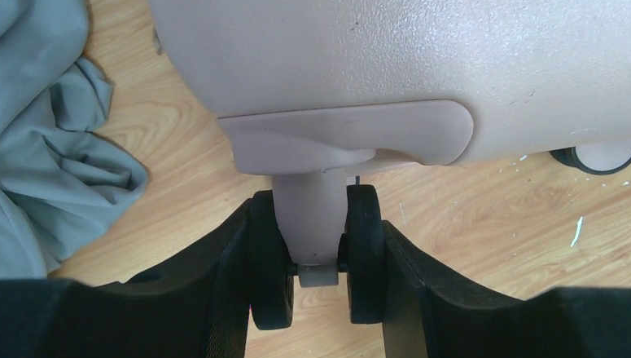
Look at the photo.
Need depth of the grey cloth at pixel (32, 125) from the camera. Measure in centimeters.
Roughly 23 centimeters
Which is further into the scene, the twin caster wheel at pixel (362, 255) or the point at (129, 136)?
The point at (129, 136)
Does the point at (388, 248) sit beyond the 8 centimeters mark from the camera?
Yes
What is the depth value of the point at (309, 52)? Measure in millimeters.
Roughly 77 millimeters
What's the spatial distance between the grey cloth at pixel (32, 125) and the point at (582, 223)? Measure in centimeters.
Roughly 49 centimeters
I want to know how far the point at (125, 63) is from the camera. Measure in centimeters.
Roughly 28 centimeters
